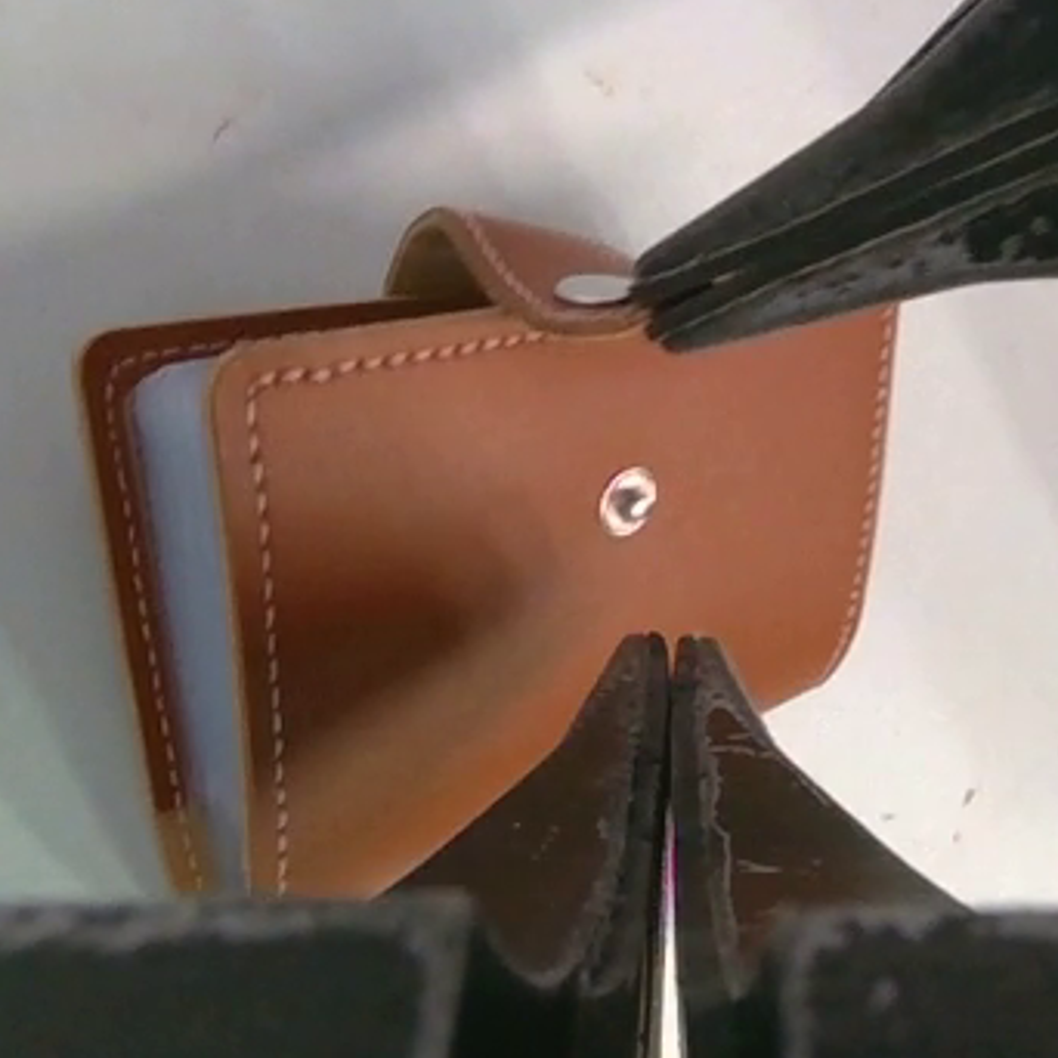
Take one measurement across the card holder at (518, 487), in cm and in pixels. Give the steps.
True size: about 10.6 cm
Edge pixels: (128, 655), (890, 369)
Apparent size = sqrt((890 - 128)^2 + (655 - 369)^2) = 814 px
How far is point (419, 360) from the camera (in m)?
0.137
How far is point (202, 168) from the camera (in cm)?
17.6
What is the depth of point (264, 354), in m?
0.126
